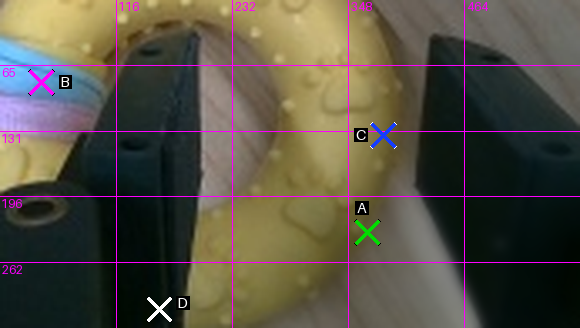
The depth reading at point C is 10.9 cm.
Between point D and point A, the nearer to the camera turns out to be point D.
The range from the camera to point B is 9.5 cm.
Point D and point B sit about 3.6 cm from each other.
